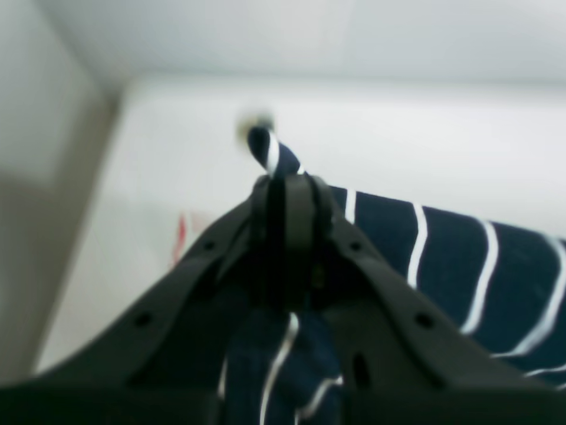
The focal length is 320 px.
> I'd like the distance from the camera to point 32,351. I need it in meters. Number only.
0.497
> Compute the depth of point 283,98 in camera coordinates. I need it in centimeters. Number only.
55.6
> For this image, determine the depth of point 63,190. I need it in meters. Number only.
0.561
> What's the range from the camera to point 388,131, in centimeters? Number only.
50.1
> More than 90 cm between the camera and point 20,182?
No.
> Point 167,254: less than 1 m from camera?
Yes.
